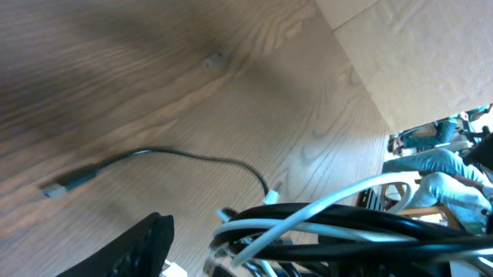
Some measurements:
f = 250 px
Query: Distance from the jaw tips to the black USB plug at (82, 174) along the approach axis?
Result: Around 12.8 cm forward.
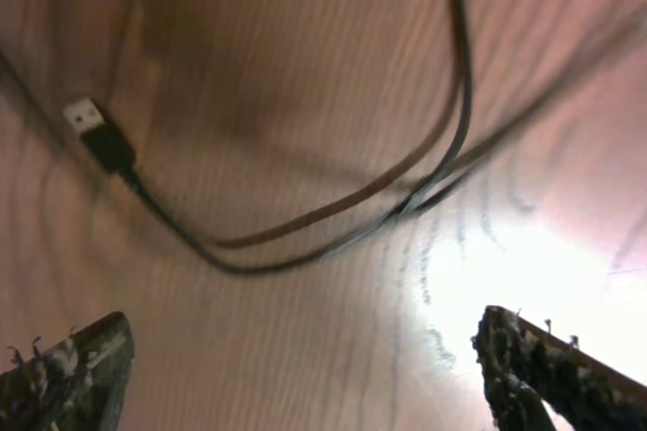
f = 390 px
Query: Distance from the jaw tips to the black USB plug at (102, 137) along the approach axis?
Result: Around 11.3 cm forward.
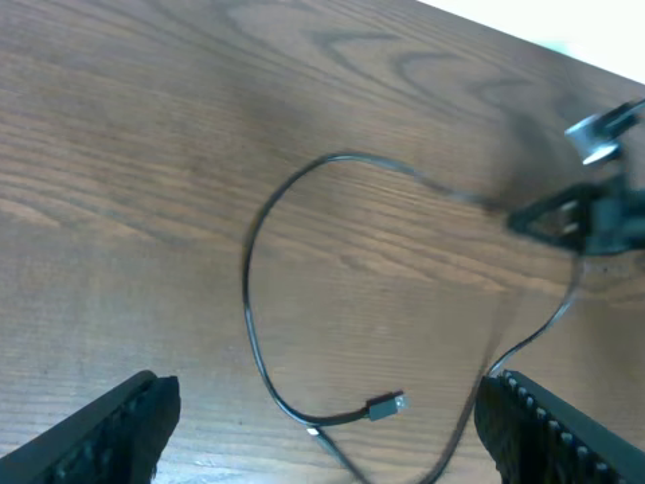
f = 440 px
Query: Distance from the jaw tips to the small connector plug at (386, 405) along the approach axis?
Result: Around 22.5 cm forward.
